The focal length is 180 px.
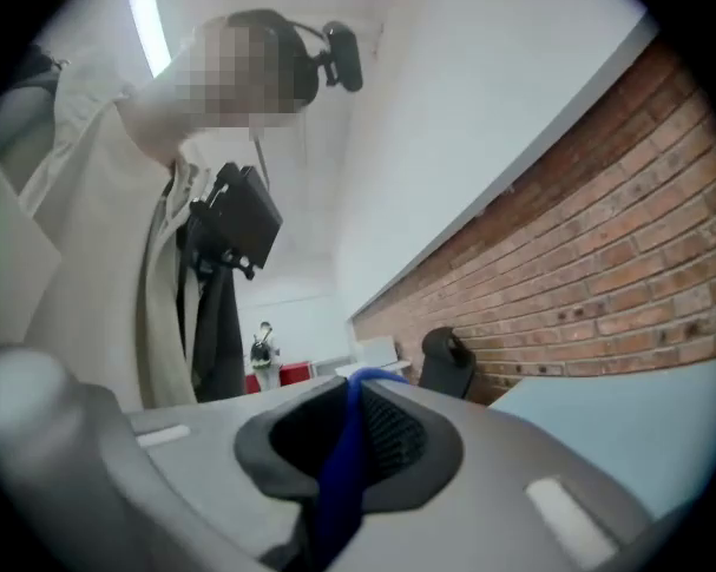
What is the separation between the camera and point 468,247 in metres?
0.718

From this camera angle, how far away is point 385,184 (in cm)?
95.9

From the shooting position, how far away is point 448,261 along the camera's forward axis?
0.851 meters

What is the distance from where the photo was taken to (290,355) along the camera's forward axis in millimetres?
3157

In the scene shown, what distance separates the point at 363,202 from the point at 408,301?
2.657 feet

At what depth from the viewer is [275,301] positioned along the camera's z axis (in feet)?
11.265

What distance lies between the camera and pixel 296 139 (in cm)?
138.0

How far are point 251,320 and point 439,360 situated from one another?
3530 millimetres

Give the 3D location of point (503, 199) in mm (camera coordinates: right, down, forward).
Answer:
(527, -314, 511)

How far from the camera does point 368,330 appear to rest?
7.378 feet

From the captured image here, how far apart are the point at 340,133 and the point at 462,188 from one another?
4.794 feet

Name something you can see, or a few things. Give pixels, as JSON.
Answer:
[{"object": "cloth", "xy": [345, 453]}]

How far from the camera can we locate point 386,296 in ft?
5.228

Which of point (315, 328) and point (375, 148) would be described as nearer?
point (375, 148)

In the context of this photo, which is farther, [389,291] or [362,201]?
[389,291]

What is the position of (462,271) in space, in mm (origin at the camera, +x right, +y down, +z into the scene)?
(501, -69, 784)

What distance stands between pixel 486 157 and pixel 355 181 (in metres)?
1.074

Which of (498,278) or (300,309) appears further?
(300,309)
